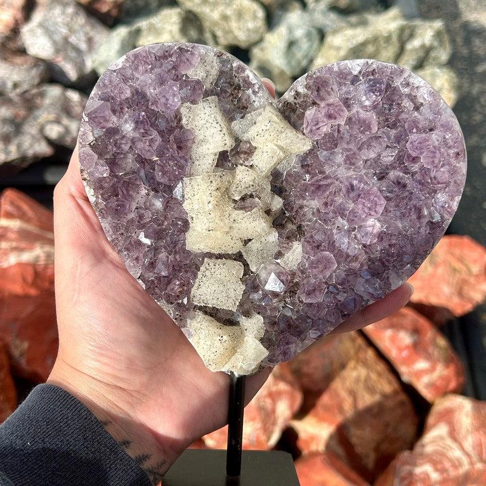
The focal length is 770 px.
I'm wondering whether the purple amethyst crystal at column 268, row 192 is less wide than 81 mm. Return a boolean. false
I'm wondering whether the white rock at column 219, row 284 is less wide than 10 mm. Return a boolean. false
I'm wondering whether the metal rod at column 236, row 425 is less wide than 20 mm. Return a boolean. true
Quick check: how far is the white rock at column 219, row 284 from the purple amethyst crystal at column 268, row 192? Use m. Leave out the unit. 0.051
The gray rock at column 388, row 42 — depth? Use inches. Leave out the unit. 25.5
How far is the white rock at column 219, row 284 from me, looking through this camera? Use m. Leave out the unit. 0.376
